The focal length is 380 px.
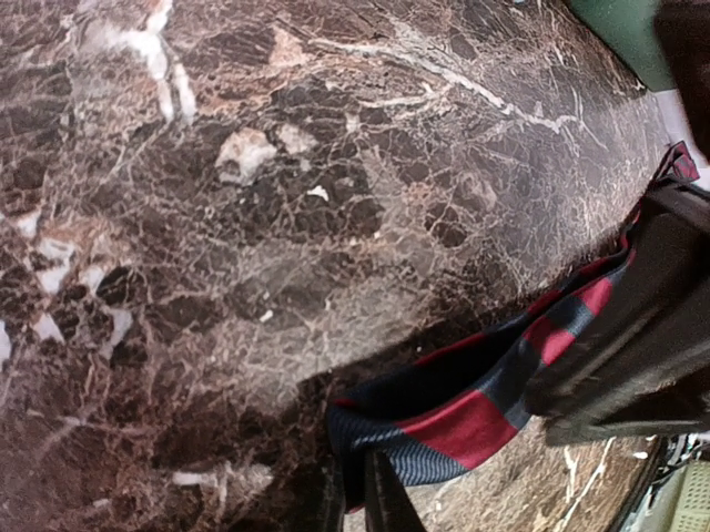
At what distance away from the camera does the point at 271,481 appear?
8.9 centimetres

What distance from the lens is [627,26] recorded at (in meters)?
0.22

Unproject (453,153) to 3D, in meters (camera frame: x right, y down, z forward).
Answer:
(0.039, -0.041, 0.130)

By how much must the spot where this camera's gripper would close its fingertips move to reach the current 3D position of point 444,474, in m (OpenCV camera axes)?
(0.029, 0.012, 0.013)

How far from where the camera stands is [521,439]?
0.477 feet

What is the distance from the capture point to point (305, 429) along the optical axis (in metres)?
0.10

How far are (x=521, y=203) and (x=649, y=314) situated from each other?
0.08 m

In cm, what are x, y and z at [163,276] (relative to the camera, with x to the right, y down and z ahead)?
(-4.1, 0.2, 8.0)

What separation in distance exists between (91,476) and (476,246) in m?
0.14

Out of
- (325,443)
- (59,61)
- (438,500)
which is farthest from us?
(438,500)

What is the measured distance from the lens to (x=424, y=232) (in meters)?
0.12

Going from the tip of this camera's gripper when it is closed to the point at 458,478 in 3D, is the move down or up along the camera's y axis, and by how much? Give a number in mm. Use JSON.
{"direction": "down", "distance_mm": 25}

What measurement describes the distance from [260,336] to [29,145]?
7.4 centimetres

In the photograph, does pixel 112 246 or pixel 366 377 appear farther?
pixel 366 377

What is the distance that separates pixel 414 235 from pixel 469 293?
3.2 centimetres

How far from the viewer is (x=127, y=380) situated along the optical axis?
7.3cm

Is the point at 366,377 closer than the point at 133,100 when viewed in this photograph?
No

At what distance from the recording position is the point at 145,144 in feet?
0.26

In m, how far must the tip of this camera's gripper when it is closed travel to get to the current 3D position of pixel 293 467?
0.02

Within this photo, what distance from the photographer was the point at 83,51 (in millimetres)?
69

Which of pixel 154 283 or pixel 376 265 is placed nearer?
pixel 154 283

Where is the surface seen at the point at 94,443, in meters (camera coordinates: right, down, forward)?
(-0.057, 0.040, 0.068)

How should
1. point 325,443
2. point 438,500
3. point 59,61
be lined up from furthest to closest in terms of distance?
point 438,500, point 325,443, point 59,61

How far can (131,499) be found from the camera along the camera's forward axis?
70mm

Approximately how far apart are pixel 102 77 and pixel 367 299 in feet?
0.30

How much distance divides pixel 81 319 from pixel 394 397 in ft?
0.28

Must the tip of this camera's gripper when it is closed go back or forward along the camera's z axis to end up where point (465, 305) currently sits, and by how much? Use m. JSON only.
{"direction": "forward", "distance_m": 0.036}
